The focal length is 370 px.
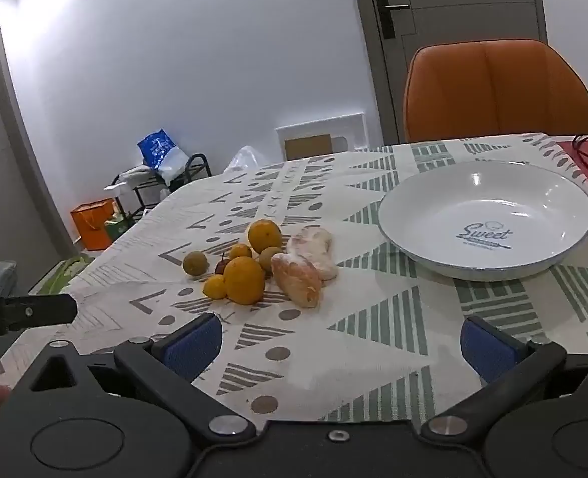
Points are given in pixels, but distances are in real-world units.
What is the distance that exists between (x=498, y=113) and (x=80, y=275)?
0.92 metres

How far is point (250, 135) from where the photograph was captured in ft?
6.47

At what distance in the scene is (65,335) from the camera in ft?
1.18

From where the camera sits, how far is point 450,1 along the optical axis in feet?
4.44

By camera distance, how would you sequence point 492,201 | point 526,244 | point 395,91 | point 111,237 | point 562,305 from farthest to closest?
point 111,237 > point 395,91 > point 492,201 > point 526,244 > point 562,305

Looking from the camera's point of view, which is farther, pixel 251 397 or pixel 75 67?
pixel 75 67

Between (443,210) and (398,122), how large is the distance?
1.50 meters

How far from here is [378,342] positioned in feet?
0.84

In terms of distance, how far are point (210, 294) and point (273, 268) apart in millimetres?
72

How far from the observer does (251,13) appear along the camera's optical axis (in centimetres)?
162.7

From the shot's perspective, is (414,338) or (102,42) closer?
(414,338)

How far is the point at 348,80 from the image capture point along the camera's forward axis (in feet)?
5.56

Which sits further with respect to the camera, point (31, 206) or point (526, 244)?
point (31, 206)

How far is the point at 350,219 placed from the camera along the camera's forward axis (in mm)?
427

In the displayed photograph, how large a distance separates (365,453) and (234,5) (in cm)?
200.7

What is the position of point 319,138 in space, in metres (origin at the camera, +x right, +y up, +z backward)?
(0.121, 0.508, -1.843)

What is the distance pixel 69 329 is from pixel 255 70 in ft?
5.61

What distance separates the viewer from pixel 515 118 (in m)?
0.74

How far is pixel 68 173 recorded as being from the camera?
8.054ft

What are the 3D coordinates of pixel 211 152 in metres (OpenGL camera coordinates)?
(-0.482, 0.491, -2.079)

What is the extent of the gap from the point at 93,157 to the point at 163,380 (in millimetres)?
2705

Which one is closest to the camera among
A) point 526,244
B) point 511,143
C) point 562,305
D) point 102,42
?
point 562,305

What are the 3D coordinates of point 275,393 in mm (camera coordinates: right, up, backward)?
(-14, -105, -241)
